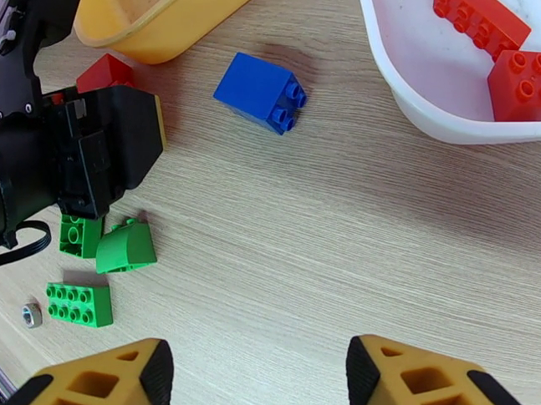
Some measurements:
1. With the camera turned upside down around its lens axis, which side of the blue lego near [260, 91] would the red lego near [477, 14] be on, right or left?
left
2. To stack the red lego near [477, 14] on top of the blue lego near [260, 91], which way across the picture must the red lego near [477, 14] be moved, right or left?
left
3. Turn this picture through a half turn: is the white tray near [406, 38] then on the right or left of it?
left
